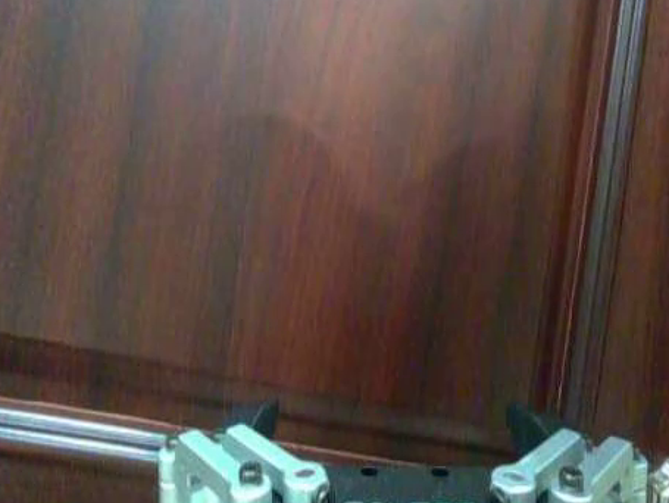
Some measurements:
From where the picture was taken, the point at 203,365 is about 11.2 in away.
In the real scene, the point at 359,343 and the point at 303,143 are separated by 3.8 in, point to point.
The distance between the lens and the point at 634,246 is 12.0 in.
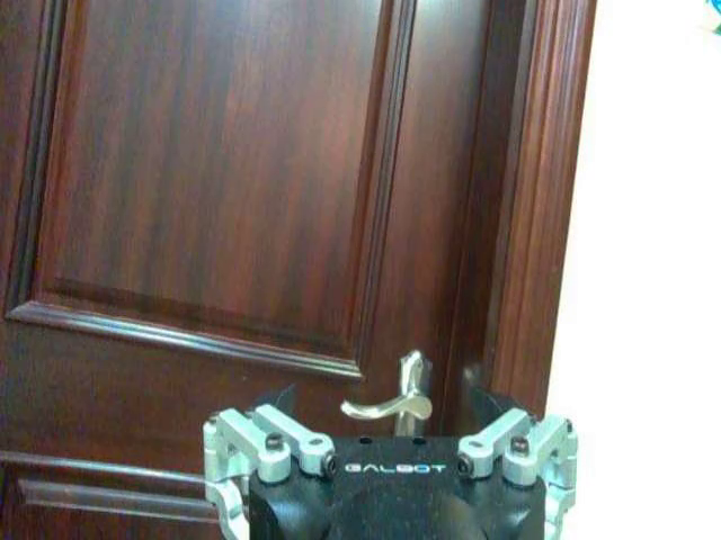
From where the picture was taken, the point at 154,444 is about 18.2 in away.
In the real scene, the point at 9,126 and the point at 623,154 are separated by 29.2 in, point to point.
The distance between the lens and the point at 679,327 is 18.3 in.
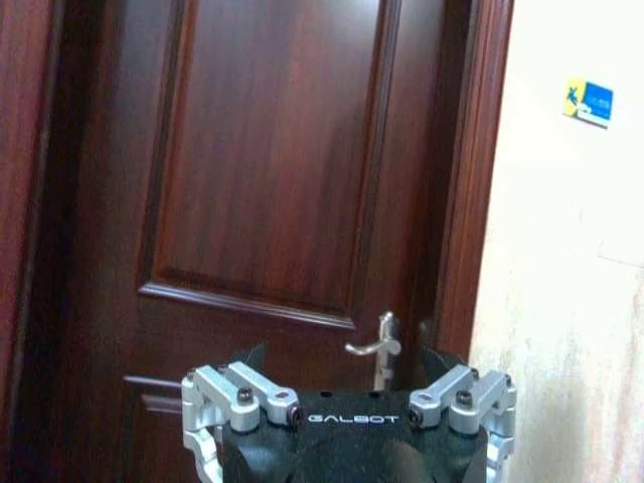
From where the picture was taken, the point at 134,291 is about 23.9 in away.
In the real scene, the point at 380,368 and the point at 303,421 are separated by 23.5 in, point to point.
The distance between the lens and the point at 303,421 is 5.0 in.
